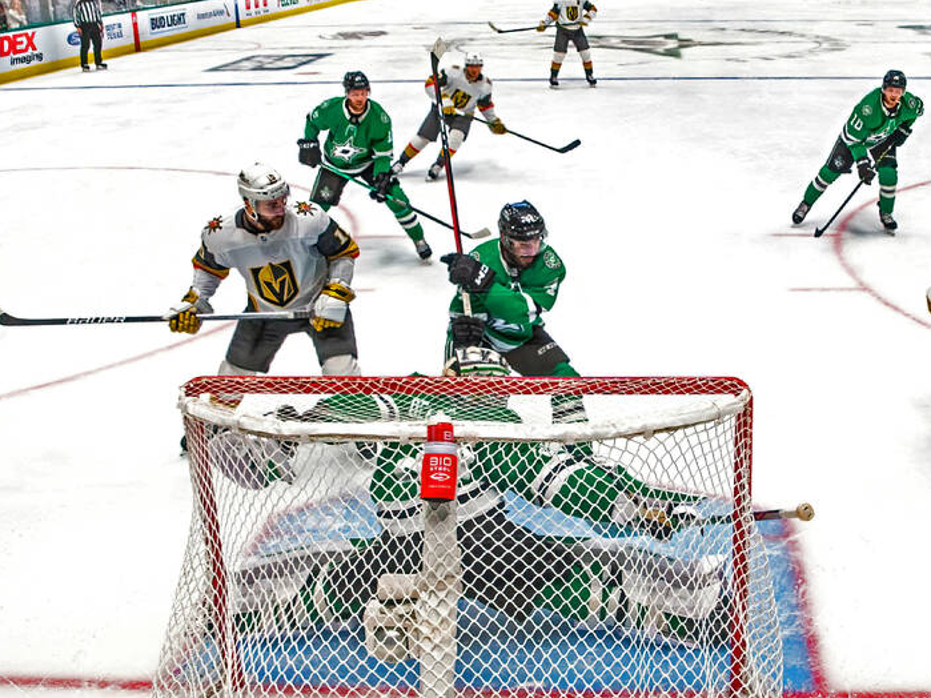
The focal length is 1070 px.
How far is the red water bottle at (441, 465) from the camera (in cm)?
257.0
